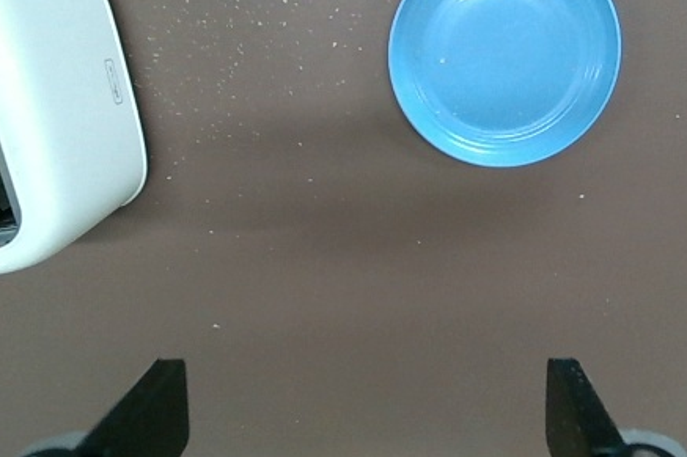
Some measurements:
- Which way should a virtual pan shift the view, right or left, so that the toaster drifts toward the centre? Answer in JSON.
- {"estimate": "left"}
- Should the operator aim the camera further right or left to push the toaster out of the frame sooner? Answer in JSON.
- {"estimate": "right"}
